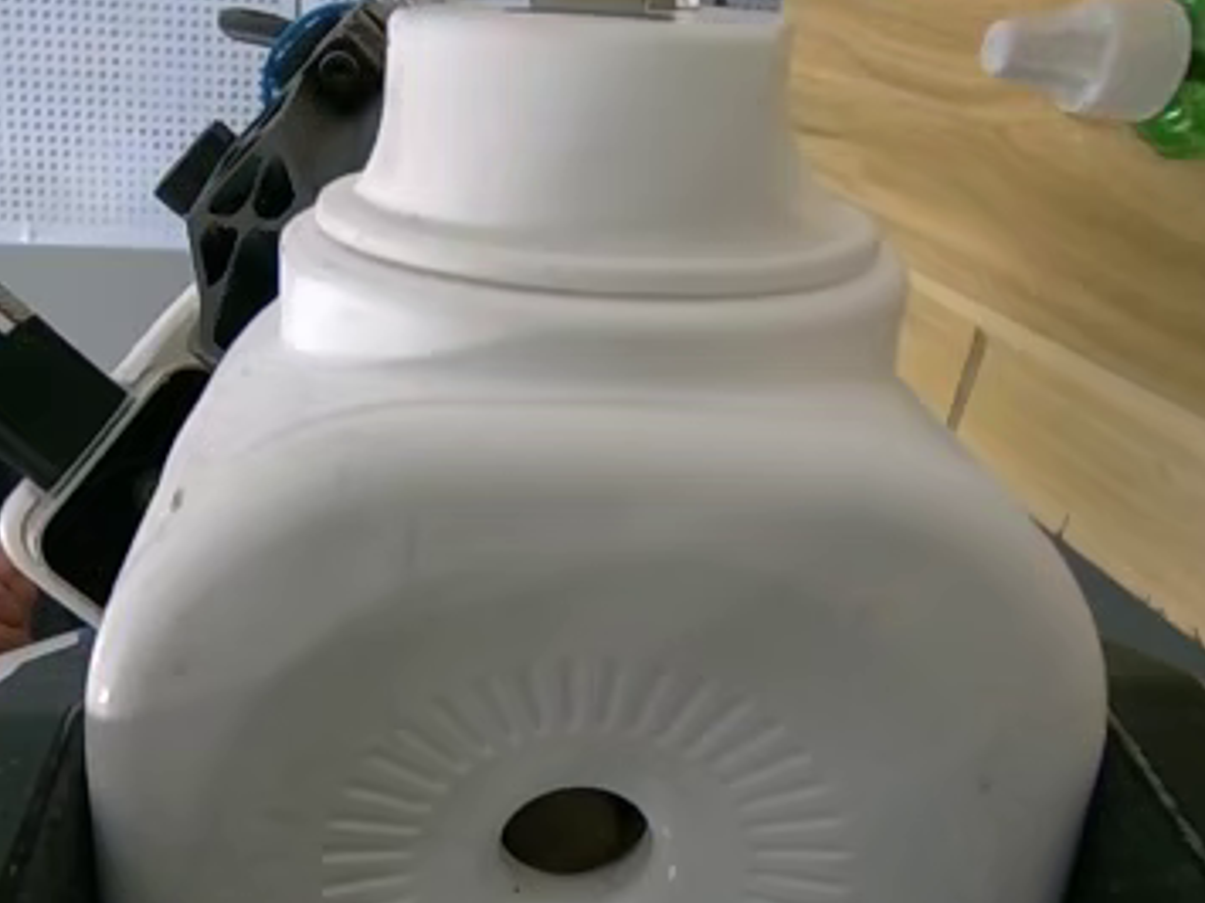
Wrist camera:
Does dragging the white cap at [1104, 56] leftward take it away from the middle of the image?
no
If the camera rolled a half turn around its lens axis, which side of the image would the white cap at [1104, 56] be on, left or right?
left
